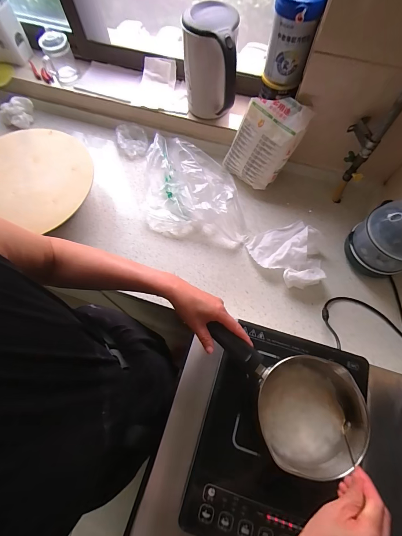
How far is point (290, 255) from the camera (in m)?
0.705
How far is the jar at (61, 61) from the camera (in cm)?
86.1
